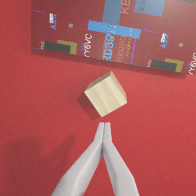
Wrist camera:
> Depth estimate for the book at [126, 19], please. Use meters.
That's 0.220 m.
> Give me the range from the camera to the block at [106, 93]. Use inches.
The depth is 9.0 in.
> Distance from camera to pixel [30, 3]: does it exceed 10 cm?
yes
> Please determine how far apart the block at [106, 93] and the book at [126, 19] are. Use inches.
About 4.1 in apart.
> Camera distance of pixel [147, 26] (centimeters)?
Pixel [147, 26] sits about 21.9 cm away.
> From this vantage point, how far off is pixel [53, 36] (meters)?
Close to 0.239 m.
